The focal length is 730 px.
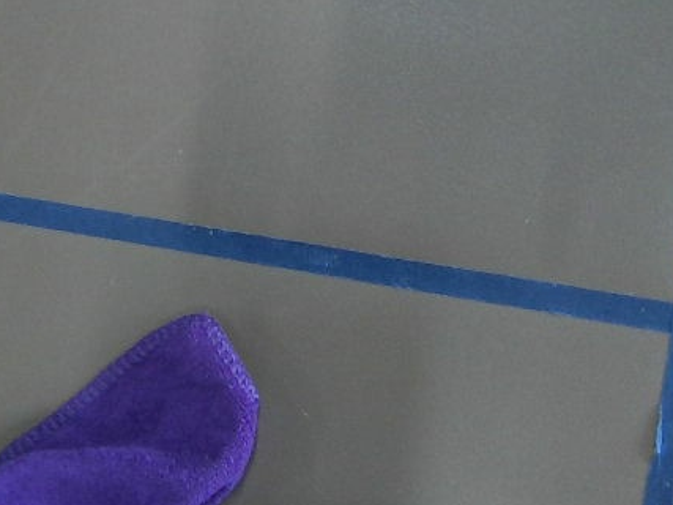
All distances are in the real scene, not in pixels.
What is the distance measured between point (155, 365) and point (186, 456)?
33mm

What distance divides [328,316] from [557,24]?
0.123 meters

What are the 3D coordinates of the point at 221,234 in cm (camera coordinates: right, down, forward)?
(-4.0, -0.6, 25.3)

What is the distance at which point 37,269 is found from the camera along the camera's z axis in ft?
0.851

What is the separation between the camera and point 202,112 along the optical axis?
0.823 feet

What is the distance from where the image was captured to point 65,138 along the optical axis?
256 millimetres

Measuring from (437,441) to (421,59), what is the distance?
128 mm

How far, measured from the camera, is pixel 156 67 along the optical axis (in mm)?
252

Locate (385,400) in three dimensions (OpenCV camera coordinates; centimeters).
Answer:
(1.6, 5.0, 25.0)

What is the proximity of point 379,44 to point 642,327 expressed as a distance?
12.7cm

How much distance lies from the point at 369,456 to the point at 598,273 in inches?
3.83

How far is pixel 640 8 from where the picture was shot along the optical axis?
236 mm

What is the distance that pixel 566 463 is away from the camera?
0.245 meters

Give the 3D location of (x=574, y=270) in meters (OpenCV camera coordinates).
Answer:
(0.078, 0.006, 0.242)

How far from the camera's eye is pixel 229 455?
0.791 ft

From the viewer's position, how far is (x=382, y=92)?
0.804ft

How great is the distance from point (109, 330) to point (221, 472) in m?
0.064

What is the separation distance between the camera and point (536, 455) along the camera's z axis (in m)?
0.246
